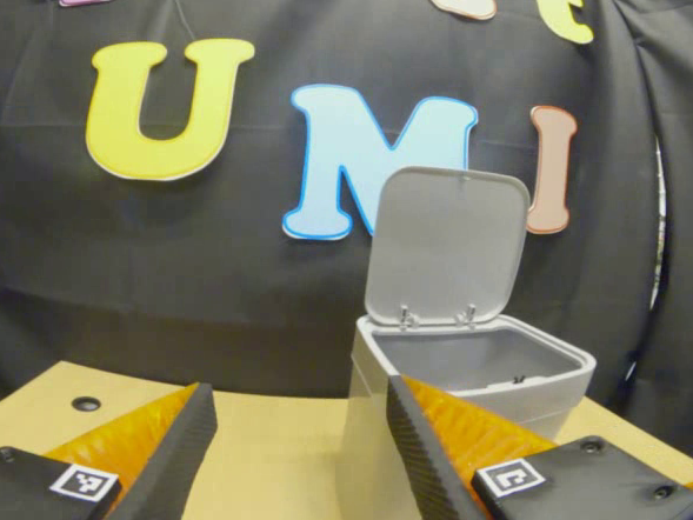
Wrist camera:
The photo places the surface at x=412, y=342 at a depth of 46.4 centimetres.
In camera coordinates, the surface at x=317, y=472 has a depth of 51.4 centimetres.
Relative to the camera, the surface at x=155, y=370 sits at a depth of 72.0 centimetres.
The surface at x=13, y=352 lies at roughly 65.4 centimetres from the camera.
